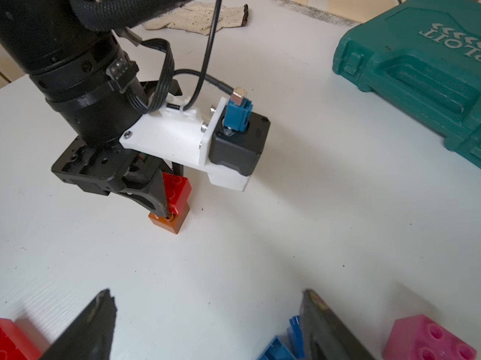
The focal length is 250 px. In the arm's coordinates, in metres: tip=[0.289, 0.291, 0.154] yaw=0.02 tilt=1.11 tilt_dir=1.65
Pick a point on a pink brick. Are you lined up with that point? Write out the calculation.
Pink brick: at (430, 352)
Spot straight below the gripper: (227, 339)
Error right in the picture ≈ 0.134 m
Error up in the picture ≈ -0.009 m
Picture right, in the arm's axes = (cos(yaw), sin(yaw)) = (cos(0.02), sin(0.02)) = (1.000, 0.020)
Picture up, in the arm's axes = (-sin(yaw), cos(yaw)) = (-0.020, 1.000)
Move = error right * picture right + error up * picture up = 0.134 * (1.000, 0.020) + (-0.009) * (-0.020, 1.000) = (0.134, -0.006) m
Goal = tip + move = (0.289, 0.291) + (0.134, -0.006) = (0.423, 0.285) m
Distance to move = sqrt(0.134^2 + (-0.006)^2) = 0.134 m
Lined up (within 0.02 m)? 0.134 >= 0.02, so no
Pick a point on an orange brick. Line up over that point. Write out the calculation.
Orange brick: at (166, 223)
Spot straight below the gripper: (227, 339)
Error right in the picture ≈ -0.057 m
Error up in the picture ≈ 0.093 m
Picture right, in the arm's axes = (cos(yaw), sin(yaw)) = (cos(0.02), sin(0.02)) = (1.000, 0.020)
Picture up, in the arm's axes = (-sin(yaw), cos(yaw)) = (-0.020, 1.000)
Move = error right * picture right + error up * picture up = -0.057 * (1.000, 0.020) + 0.093 * (-0.020, 1.000) = (-0.059, 0.092) m
Goal = tip + move = (0.289, 0.291) + (-0.059, 0.092) = (0.230, 0.383) m
Distance to move = sqrt((-0.059)^2 + 0.092^2) = 0.109 m
Lined up to begin with (within 0.02 m)? 0.109 >= 0.02, so no
